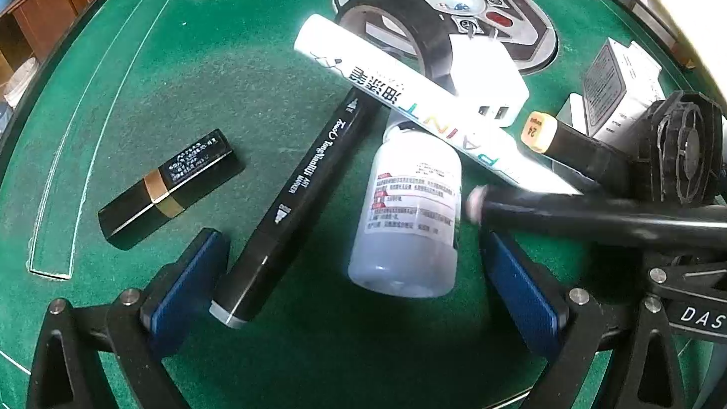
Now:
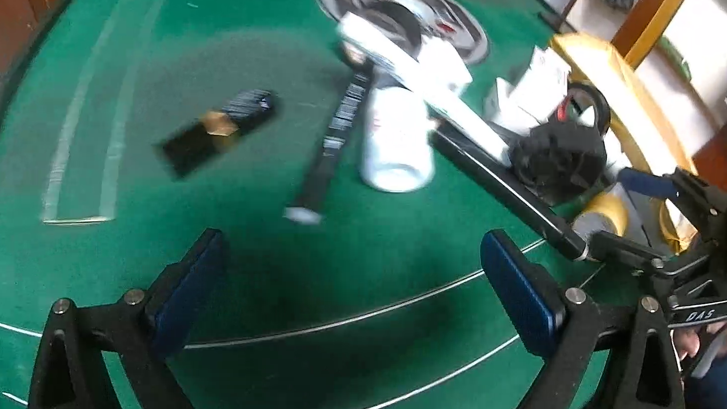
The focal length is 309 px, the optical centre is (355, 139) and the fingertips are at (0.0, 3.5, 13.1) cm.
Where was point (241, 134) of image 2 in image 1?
[188, 195]
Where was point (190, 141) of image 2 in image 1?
[125, 208]
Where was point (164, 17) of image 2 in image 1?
[154, 42]
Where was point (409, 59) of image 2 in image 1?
[422, 80]
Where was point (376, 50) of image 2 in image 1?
[366, 72]
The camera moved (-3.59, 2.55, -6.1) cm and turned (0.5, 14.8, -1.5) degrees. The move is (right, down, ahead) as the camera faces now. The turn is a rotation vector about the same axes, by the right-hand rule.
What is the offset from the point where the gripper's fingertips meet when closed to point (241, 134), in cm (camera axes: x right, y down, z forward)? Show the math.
Match in image 1: (188, 195)
Lens distortion: significant, but it mostly cancels in the depth
Without the rotation = (188, 195) rotated by (-0.5, -14.8, 1.5) degrees = (63, 203)
Shift in x = 63 - 241 = -178 px
Pixels from centre = 63 - 355 = -292 px
Depth = (focal length · move right - pixels from centre · move ahead) / shift = (309 · (-3.59) - (-292) · (-6.1)) / (-178) = (-1109.31 - 1781.2) / (-178) = -2890.51 / (-178) = 16.2 cm
Right of the camera ≈ -6.2 cm
Down from the camera ≈ -0.3 cm
From the fingertips = (right, down, depth) - fingertips = (-6.2, -0.3, 16.2) - (0.0, 3.5, 13.1) = (-6.2, -3.8, 3.1) cm
Between the fingers? no
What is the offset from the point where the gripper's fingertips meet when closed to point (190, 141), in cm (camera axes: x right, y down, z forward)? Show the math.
Match in image 1: (125, 208)
Lens distortion: too large to triangulate
Depth ≈ 15.4 cm
Right of the camera ≈ -9.1 cm
Down from the camera ≈ 0.1 cm
From the fingertips = (right, down, depth) - fingertips = (-9.1, 0.1, 15.4) - (0.0, 3.5, 13.1) = (-9.1, -3.4, 2.3) cm
Between the fingers? no
